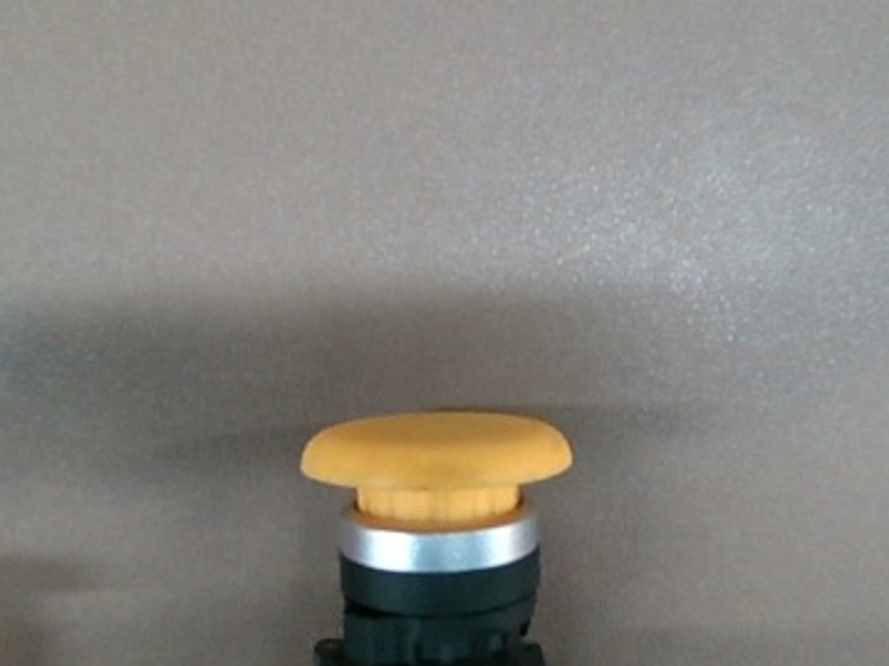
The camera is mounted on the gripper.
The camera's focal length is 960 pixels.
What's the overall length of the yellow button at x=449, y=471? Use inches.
1.5 in or so.
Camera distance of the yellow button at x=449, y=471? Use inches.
That's 5.4 in.
